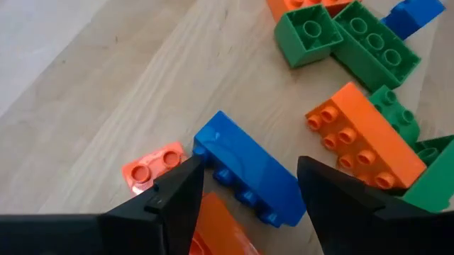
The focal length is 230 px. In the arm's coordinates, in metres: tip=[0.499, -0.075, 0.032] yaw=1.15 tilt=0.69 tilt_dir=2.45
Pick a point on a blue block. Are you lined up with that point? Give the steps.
Blue block: pixel (245, 173)
Spot straight below the gripper: (250, 169)
Error right in the image: about -0.002 m
Error up in the image: about -0.002 m
Image right, in the arm's axes = (cos(yaw), sin(yaw)) = (cos(1.15), sin(1.15)) = (0.408, 0.913)
Image up, in the arm's axes = (-sin(yaw), cos(yaw)) = (-0.913, 0.408)
Move = error right * image right + error up * image up = -0.002 * (0.408, 0.913) + (-0.002) * (-0.913, 0.408) = (0.001, -0.003) m
Goal = tip + move = (0.499, -0.075) + (0.001, -0.003) = (0.500, -0.078) m
Distance to move = sqrt(0.001^2 + (-0.003)^2) = 0.003 m
Lined up (within 0.02 m)? 0.003 < 0.02, so yes
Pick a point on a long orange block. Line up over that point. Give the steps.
Long orange block: pixel (358, 138)
Spot straight below the gripper: (250, 169)
Error right in the image: about 0.065 m
Error up in the image: about 0.019 m
Image right, in the arm's axes = (cos(yaw), sin(yaw)) = (cos(1.15), sin(1.15)) = (0.408, 0.913)
Image up, in the arm's axes = (-sin(yaw), cos(yaw)) = (-0.913, 0.408)
Move = error right * image right + error up * image up = 0.065 * (0.408, 0.913) + 0.019 * (-0.913, 0.408) = (0.009, 0.067) m
Goal = tip + move = (0.499, -0.075) + (0.009, 0.067) = (0.508, -0.008) m
Distance to move = sqrt(0.009^2 + 0.067^2) = 0.068 m
Lined up before the move (within 0.02 m)? 0.068 >= 0.02, so no
